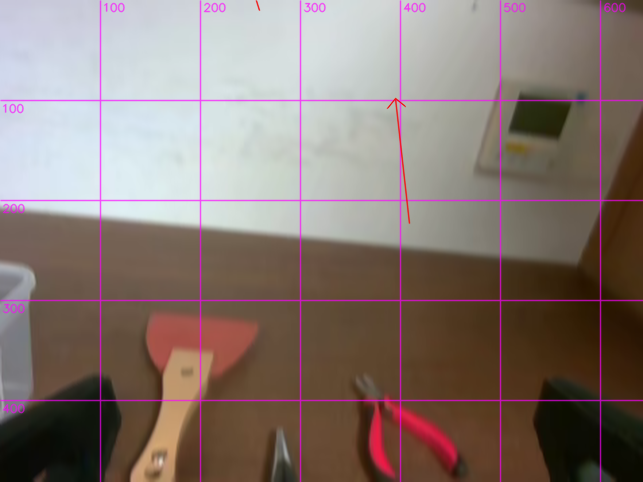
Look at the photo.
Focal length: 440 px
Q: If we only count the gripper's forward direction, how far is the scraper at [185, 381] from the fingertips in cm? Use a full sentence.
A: Measured along the approach axis, the fingertips are short of the scraper at [185, 381] by 19 centimeters.
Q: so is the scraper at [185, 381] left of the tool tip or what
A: yep
